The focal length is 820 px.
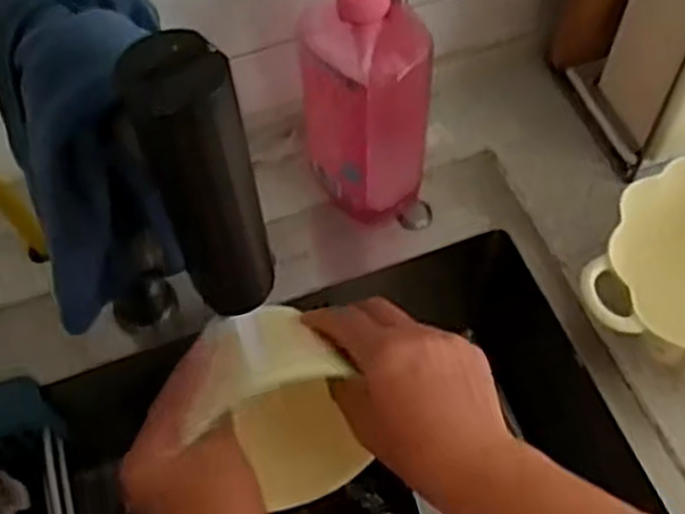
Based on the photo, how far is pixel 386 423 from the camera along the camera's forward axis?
42.6cm

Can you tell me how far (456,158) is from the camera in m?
0.73

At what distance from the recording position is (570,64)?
2.345 ft

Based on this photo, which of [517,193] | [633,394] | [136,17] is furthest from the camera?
[517,193]

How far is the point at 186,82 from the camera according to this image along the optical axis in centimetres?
23.3

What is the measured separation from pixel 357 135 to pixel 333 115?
24 mm

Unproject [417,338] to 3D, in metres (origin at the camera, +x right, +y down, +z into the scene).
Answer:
(0.039, 0.042, 0.427)

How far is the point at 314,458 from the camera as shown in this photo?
544mm

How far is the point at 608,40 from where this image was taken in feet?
2.20

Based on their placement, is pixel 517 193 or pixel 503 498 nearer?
pixel 503 498

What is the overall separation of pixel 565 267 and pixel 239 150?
1.486 ft

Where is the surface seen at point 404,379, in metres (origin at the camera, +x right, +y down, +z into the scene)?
(0.032, 0.062, 0.423)

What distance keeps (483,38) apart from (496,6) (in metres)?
0.03

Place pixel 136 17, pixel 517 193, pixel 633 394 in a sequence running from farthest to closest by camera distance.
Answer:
pixel 517 193 → pixel 633 394 → pixel 136 17

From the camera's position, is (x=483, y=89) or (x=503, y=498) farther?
(x=483, y=89)

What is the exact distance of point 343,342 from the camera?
44.9cm

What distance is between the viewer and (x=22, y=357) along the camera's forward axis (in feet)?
2.08

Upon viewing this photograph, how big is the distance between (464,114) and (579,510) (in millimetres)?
432

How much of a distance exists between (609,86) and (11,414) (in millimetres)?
553

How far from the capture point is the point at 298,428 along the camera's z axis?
547 mm

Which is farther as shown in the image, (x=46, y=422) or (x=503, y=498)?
(x=46, y=422)

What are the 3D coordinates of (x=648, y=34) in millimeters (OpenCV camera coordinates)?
(232, -169, 610)

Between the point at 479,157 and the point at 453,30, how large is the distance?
0.387ft
